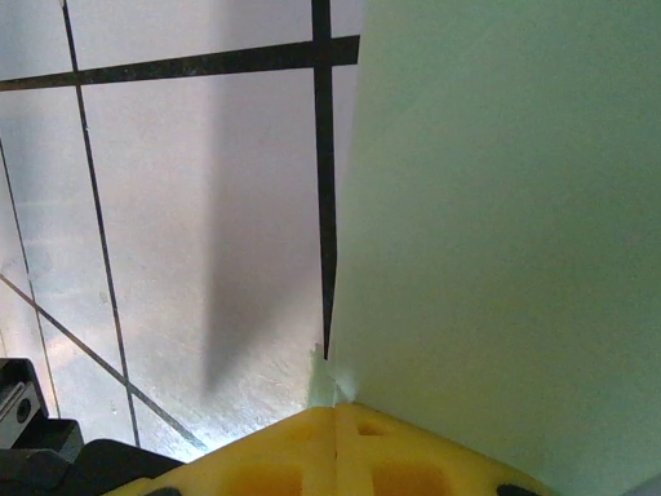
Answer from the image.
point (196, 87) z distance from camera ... 103mm.
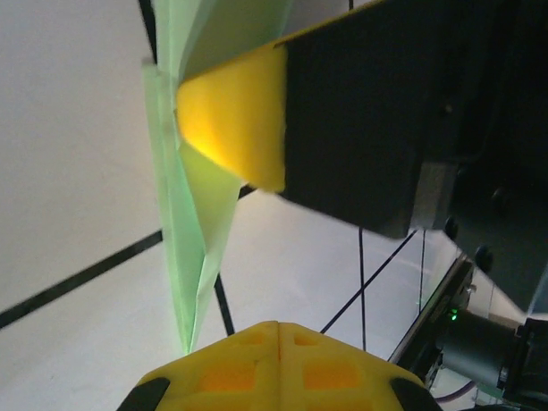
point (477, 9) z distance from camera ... 74mm.
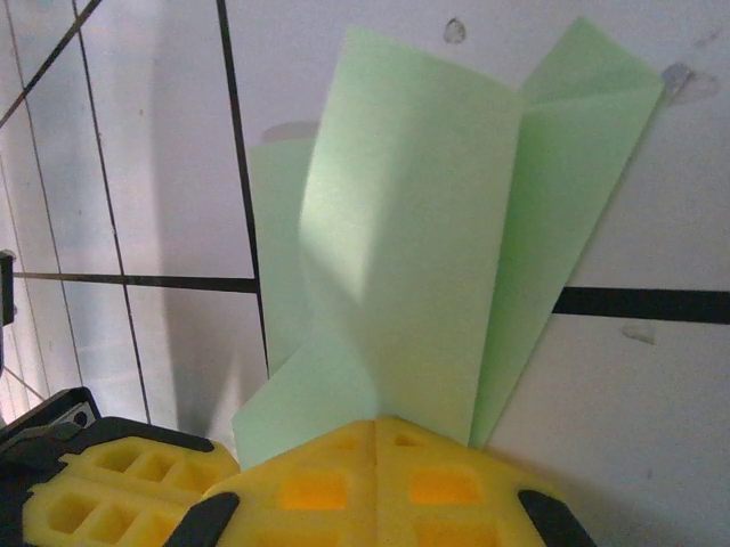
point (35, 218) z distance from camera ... 270mm.
